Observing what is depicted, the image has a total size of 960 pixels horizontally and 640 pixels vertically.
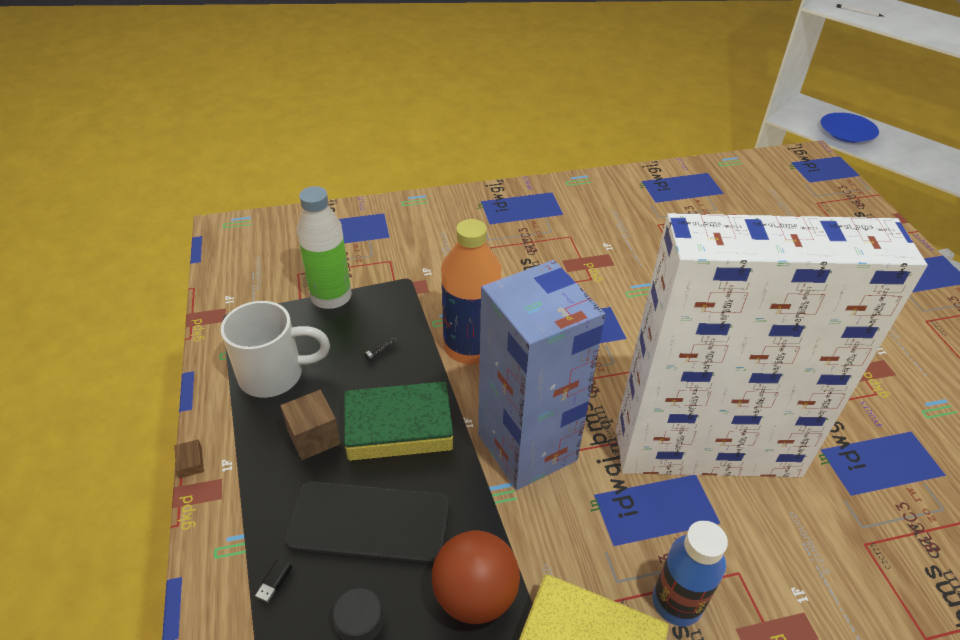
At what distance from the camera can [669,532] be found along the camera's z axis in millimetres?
689

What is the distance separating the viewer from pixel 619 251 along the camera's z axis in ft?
3.214

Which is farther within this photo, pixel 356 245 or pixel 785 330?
pixel 356 245

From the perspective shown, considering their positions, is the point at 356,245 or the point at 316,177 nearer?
the point at 356,245

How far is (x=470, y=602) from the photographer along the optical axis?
581 mm

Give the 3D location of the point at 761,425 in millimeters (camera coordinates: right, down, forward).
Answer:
(259, 97, 674)

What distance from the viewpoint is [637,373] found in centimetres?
67.2

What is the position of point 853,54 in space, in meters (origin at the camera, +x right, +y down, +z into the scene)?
(1.540, -1.095, 3.020)

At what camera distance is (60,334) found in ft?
6.043

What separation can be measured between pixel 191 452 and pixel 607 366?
0.452 m

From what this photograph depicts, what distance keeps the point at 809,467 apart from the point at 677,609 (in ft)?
0.770

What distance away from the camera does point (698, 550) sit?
0.556 m

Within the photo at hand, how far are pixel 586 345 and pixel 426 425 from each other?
0.681ft

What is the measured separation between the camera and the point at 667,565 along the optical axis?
1.953 feet

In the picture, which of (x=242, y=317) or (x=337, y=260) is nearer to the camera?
(x=242, y=317)

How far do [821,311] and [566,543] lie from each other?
30.4 centimetres

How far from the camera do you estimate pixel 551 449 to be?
699 millimetres
